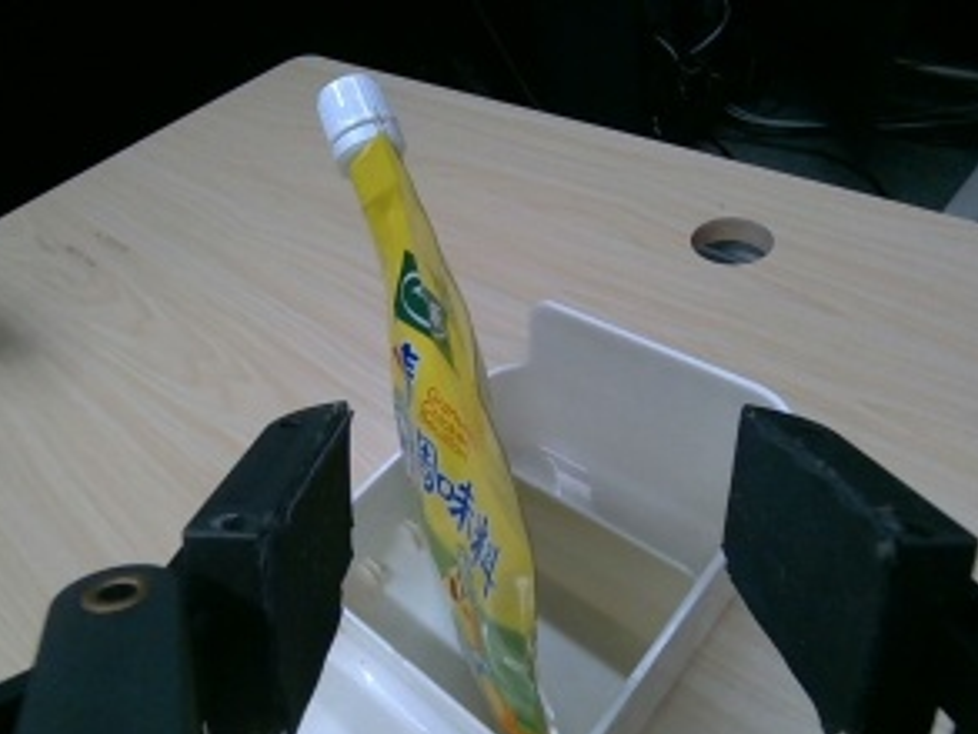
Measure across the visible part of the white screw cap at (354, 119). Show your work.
Real size ≈ 2.0 cm
Edges: (324, 131), (389, 107)
Apparent size = √((389 − 324)² + (131 − 107)²) = 69 px
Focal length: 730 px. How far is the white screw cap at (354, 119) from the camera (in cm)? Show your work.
Distance = focal length × real size ÷ apparent size = 730 × 2.0 ÷ 69 = 21.2 cm
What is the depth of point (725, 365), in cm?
38.9
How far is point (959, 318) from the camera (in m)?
0.39
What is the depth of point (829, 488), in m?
0.08
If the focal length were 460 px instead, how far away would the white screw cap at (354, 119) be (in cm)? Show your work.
Distance = focal length × real size ÷ apparent size = 460 × 2.0 ÷ 69 = 13.3 cm
